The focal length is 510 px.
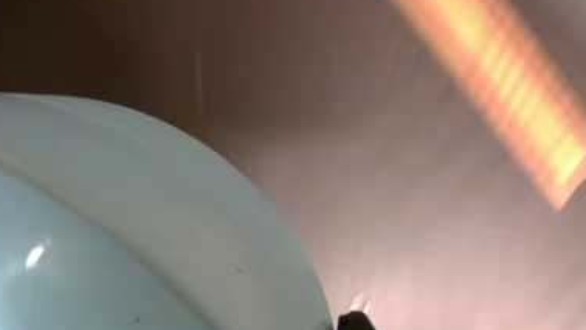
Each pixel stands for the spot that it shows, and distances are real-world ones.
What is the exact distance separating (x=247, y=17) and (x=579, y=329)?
19.8 centimetres

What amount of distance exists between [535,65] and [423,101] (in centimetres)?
4.9

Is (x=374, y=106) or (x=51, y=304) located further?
(x=374, y=106)

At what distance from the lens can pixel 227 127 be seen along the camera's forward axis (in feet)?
0.669

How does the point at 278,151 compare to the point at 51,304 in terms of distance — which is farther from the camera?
the point at 278,151

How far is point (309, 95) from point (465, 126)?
0.219 feet

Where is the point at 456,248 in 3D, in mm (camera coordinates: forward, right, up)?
(212, 70, -36)

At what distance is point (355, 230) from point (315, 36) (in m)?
0.081

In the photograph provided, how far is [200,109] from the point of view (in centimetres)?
20.3

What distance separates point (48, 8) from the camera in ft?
0.650

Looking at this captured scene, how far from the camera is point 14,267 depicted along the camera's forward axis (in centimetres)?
11.4

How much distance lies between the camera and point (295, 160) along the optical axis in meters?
0.206

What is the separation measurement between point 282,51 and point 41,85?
9.4 centimetres

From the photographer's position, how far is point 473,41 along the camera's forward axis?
0.201 metres

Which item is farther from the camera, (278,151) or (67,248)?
(278,151)

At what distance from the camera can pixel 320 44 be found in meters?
0.202

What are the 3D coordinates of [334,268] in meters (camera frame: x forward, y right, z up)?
(0.211, 0.017, -0.043)

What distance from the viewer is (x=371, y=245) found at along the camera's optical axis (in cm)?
21.0

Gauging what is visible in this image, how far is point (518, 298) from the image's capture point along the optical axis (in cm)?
21.5

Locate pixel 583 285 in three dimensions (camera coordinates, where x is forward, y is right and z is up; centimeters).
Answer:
(21.5, 13.0, -5.4)

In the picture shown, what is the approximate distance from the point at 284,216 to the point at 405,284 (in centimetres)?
6.0
